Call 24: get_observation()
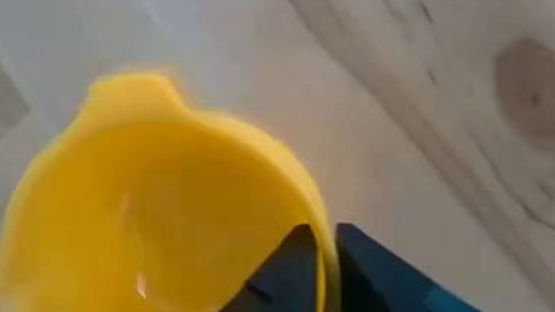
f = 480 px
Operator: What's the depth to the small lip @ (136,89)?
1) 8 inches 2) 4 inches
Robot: 2
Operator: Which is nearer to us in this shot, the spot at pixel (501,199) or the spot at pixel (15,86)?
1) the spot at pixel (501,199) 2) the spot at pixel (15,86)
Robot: 1
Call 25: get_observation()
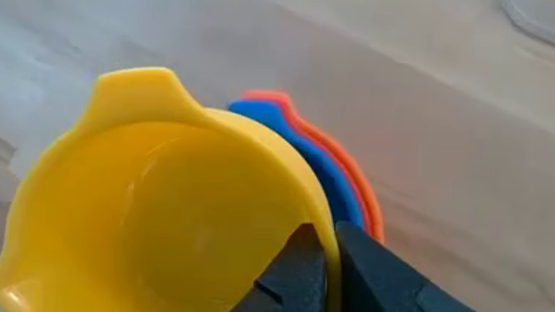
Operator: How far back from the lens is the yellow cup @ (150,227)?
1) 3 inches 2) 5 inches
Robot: 2
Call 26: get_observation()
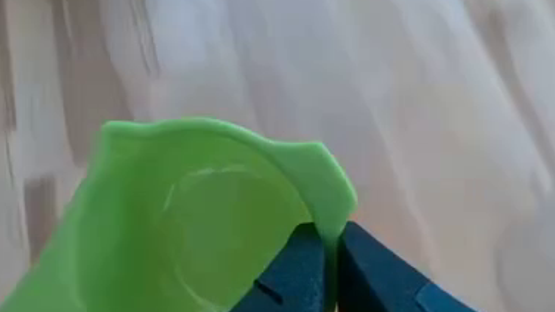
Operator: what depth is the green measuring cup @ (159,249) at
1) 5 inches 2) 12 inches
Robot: 1
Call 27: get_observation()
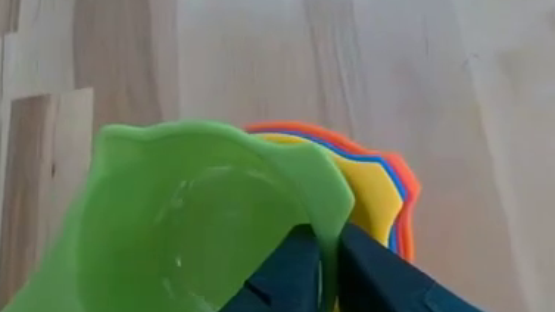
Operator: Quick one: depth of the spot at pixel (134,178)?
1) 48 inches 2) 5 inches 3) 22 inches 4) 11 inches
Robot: 2
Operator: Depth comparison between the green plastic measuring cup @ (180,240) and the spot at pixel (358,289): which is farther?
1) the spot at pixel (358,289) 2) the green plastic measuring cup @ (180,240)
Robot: 2
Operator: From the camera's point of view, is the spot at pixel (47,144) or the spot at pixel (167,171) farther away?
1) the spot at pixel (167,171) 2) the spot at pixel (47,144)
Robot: 2
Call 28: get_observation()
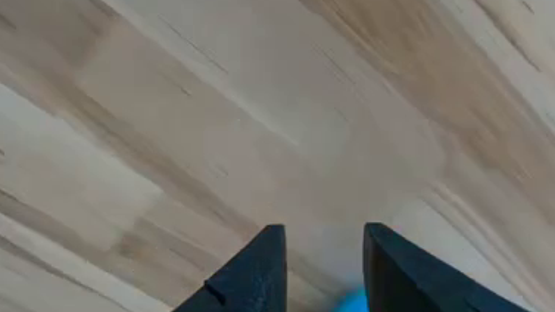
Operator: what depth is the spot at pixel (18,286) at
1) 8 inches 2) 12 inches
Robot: 1
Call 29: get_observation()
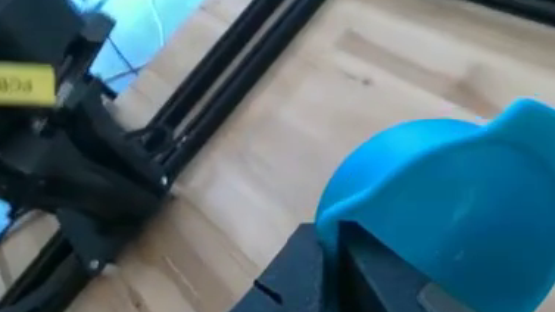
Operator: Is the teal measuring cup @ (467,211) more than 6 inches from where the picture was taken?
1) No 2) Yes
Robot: 1
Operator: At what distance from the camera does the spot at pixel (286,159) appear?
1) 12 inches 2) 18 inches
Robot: 2
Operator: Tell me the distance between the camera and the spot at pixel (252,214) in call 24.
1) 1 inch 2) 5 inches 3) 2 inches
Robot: 2
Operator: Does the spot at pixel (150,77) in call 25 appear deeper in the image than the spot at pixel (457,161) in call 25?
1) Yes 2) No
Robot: 2
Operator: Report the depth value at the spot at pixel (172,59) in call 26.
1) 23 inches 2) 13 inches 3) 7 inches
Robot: 2
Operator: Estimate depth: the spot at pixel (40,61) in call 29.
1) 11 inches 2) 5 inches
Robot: 1
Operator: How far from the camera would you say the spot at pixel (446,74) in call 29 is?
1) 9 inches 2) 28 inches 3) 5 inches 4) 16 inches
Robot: 4
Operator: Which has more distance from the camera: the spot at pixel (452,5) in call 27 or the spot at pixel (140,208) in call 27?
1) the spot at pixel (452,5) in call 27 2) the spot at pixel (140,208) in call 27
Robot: 1
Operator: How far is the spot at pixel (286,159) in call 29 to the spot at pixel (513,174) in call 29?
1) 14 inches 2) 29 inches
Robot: 1
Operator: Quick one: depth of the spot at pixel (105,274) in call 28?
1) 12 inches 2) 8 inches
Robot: 2
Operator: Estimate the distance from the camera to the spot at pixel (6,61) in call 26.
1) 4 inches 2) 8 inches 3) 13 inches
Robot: 3
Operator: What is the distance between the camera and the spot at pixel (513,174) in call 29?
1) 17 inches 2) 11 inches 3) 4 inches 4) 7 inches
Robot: 3
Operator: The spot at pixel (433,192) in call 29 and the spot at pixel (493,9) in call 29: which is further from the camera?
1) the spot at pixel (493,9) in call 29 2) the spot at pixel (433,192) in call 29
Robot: 1
